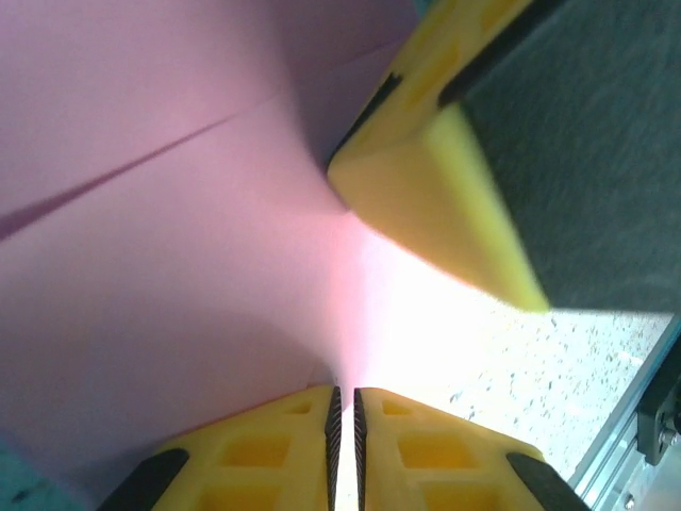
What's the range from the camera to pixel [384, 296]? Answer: 3.8in.
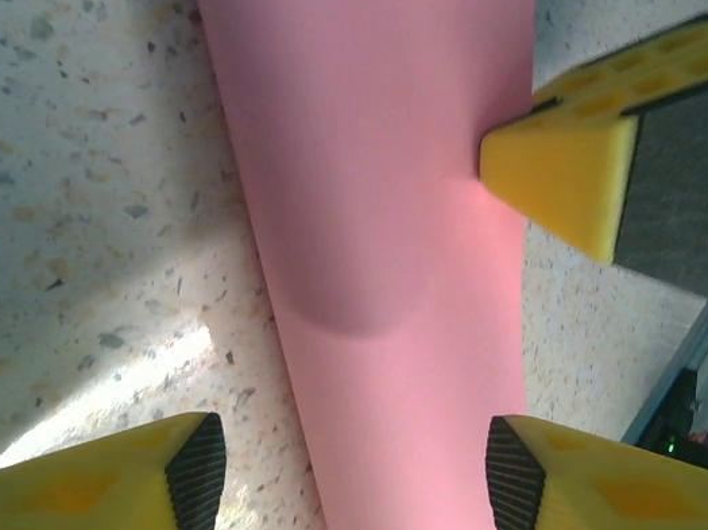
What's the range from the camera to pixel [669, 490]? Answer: 2.6in.
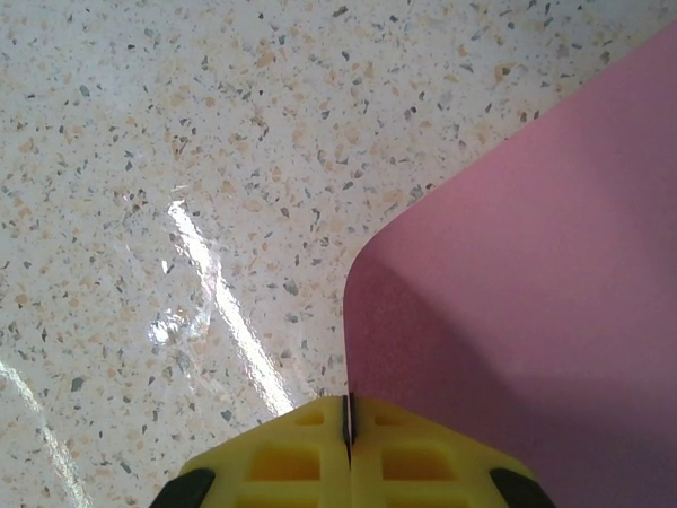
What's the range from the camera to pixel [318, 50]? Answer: 4.8in.
